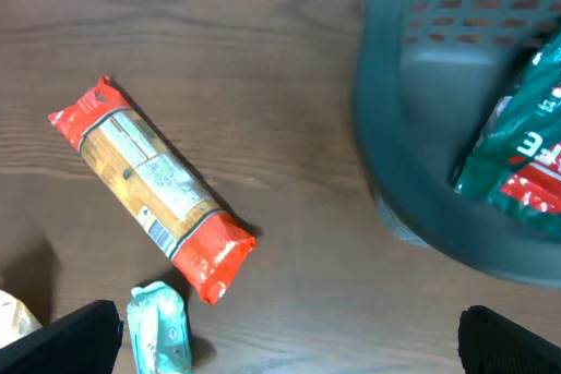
fingertip-to-basket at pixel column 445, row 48 distance: 41.3 centimeters
finger-to-teal pack at pixel column 550, row 169 gap: 33.0 centimeters
lateral correction for the red-ended packet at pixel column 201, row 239: 9.1 centimeters left
